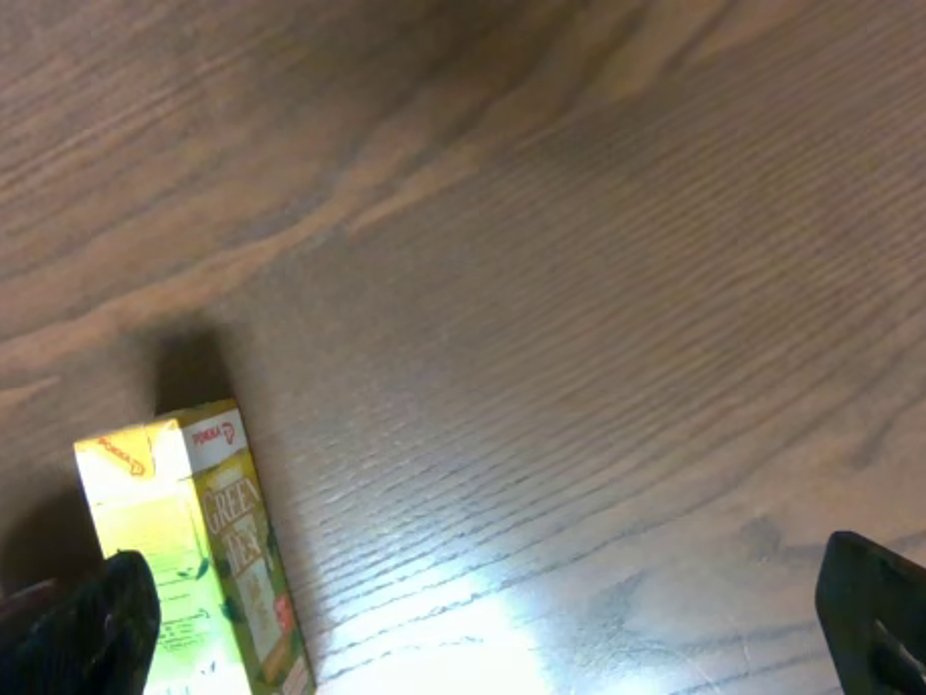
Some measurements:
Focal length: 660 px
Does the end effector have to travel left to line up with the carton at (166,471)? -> Yes.
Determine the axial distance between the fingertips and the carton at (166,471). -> Looks like 11.3 centimetres.
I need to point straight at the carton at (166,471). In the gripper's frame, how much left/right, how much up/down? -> It's 10.4 centimetres to the left and 5.5 centimetres down.
